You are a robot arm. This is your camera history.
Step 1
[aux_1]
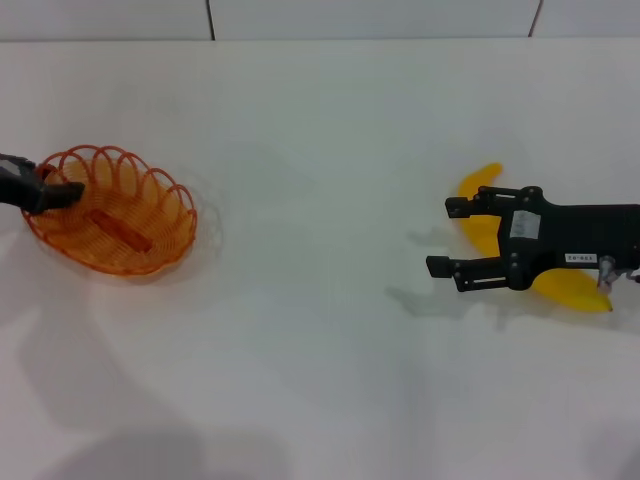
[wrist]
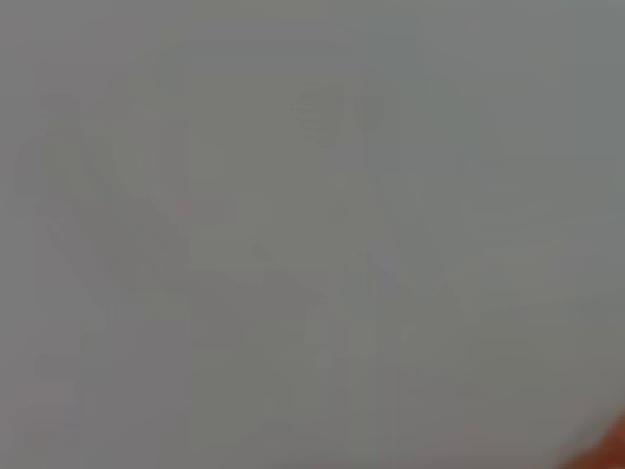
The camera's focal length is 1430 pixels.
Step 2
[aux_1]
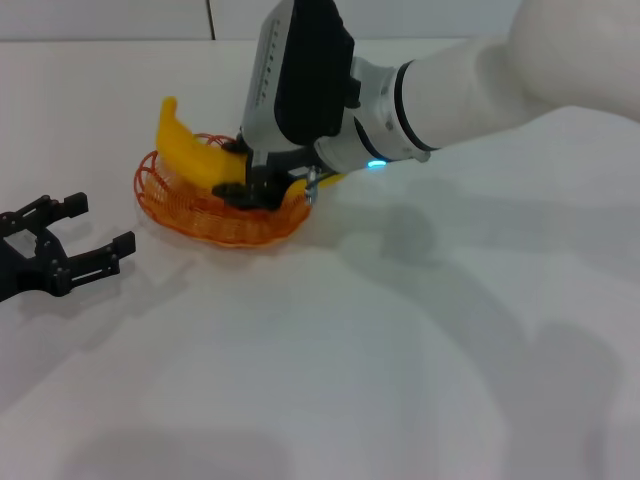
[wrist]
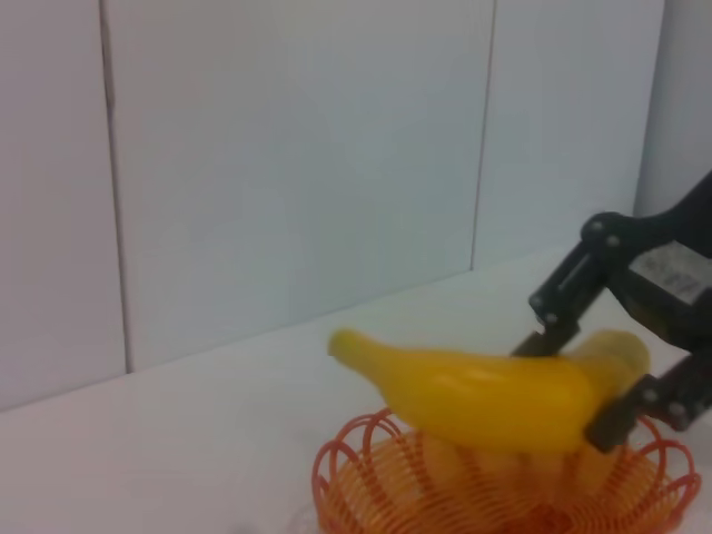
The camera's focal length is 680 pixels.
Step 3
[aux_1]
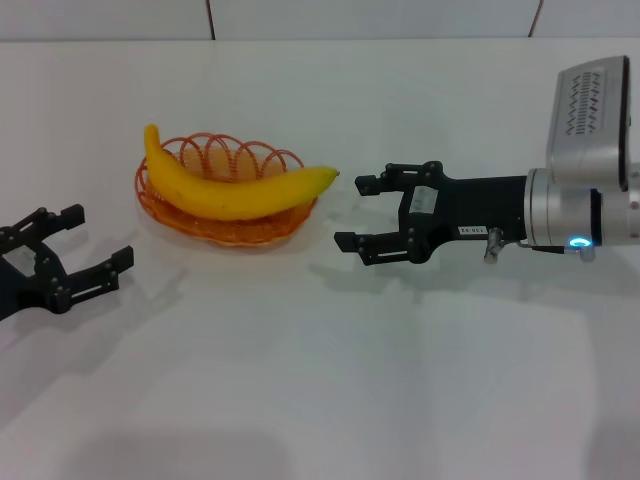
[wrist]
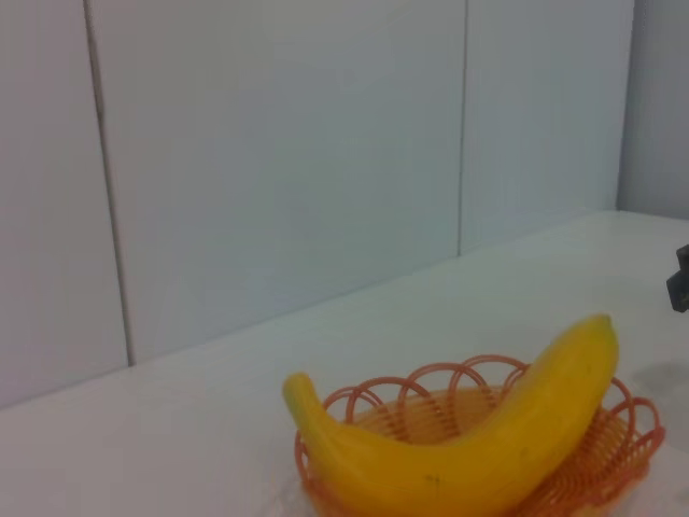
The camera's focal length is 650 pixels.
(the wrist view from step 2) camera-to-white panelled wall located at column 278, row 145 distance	0.510 meters.
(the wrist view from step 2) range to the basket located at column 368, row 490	0.306 meters.
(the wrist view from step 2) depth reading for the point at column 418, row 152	0.620 meters.
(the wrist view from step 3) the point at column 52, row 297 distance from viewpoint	0.435 meters.
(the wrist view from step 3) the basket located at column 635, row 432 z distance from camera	0.311 meters.
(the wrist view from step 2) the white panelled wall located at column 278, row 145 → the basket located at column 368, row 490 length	0.287 meters.
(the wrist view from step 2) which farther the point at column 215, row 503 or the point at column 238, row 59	The point at column 238, row 59.
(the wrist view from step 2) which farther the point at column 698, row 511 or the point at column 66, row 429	The point at column 66, row 429.
